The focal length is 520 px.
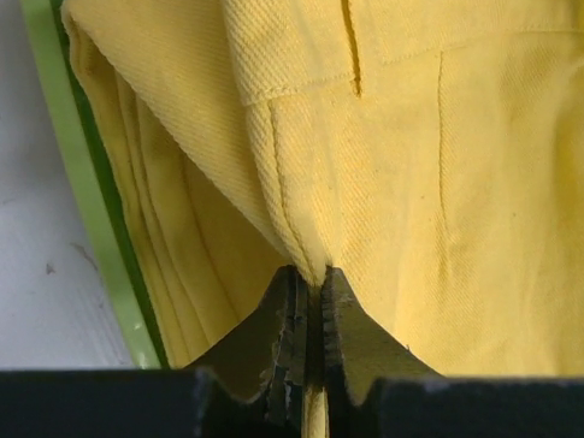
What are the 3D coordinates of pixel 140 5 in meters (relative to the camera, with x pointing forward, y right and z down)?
(0.129, -0.037, -0.052)

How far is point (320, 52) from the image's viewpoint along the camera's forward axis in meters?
0.13

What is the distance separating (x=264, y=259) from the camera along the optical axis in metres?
0.16

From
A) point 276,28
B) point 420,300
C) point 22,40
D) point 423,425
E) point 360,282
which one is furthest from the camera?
point 22,40

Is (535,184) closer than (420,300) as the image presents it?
No

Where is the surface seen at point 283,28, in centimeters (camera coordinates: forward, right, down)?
(12.1, -0.2, -4.4)

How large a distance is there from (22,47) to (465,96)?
193 millimetres

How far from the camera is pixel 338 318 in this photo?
101 mm

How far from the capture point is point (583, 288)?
0.728 feet

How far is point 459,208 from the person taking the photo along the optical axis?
19.5 centimetres

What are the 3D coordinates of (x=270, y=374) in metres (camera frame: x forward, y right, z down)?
(0.074, -0.003, 0.022)

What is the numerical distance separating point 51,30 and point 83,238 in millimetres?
109

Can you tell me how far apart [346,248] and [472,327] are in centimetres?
9.1

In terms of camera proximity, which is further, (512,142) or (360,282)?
(512,142)

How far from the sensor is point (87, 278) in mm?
263

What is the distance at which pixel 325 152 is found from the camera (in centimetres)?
13.6

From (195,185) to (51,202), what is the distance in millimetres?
115

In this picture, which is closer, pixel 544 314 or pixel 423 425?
pixel 423 425

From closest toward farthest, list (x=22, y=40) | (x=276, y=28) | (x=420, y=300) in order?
1. (x=276, y=28)
2. (x=420, y=300)
3. (x=22, y=40)

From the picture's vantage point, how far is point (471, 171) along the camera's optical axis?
19.8 cm

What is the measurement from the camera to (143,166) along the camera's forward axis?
0.17 m

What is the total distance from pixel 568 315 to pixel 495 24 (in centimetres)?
12.9

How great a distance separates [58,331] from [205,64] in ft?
0.62
